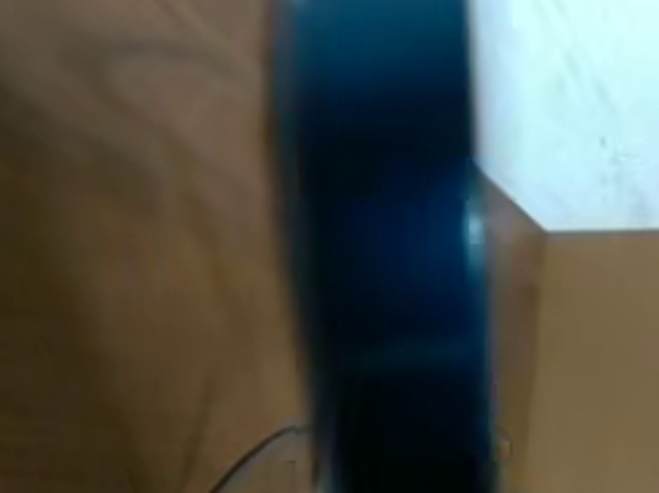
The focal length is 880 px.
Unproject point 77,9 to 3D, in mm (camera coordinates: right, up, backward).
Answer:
(-108, 104, -411)

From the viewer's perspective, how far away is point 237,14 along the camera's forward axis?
51.0cm

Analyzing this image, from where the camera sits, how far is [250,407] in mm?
520

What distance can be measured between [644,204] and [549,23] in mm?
380

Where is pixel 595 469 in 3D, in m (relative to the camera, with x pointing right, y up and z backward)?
(0.280, -0.236, -0.894)

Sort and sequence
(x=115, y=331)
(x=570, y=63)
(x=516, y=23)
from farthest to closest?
(x=570, y=63), (x=516, y=23), (x=115, y=331)

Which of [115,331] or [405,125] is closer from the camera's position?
[405,125]

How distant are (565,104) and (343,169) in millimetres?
637

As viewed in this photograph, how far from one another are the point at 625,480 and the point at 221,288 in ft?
1.854

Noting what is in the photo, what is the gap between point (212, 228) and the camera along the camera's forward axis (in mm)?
493

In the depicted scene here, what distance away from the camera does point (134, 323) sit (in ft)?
1.441

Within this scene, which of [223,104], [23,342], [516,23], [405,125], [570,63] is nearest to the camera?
[405,125]

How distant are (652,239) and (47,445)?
0.716m

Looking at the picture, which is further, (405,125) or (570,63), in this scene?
(570,63)

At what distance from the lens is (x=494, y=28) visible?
56.2cm

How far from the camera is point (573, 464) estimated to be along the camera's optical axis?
0.910 m

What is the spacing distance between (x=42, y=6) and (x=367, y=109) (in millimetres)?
364

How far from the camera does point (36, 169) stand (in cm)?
39.2

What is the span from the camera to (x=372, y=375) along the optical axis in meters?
0.067

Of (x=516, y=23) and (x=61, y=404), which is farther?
(x=516, y=23)

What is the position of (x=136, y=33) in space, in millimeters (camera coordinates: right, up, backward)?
(-89, 102, -443)

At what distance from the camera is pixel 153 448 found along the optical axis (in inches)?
17.69

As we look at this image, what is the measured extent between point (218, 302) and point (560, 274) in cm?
58.6
